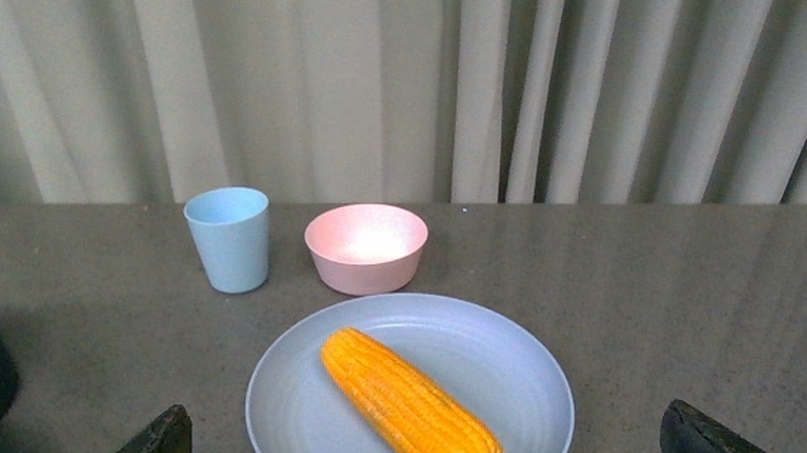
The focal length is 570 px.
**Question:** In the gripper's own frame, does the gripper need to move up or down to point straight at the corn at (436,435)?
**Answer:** Down.

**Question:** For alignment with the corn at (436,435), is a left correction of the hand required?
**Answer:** Nope.

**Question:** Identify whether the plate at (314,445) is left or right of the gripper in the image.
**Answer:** Left.

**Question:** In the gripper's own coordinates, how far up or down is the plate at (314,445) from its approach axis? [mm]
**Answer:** 211mm down.

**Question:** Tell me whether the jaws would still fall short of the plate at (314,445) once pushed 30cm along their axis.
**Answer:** Nope.

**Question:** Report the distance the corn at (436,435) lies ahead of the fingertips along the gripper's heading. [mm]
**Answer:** 174mm.

